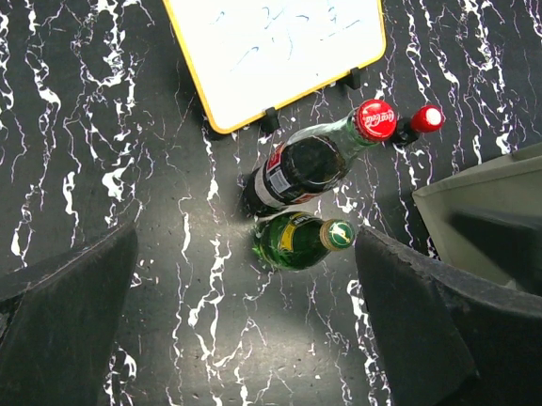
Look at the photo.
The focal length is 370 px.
[request] In a depth map where nearer surfaces are rendered brighter, which of the red Coca-Cola cap located at (x=375, y=117) or the red-capped bottle located at (x=428, y=120) would appear darker?
1: the red-capped bottle 2: the red Coca-Cola cap
[reply] 1
[request] Want the red-capped bottle located at (x=428, y=120) closer to the image centre? Push it from which side, right or left?
1: right 2: left
[reply] 1
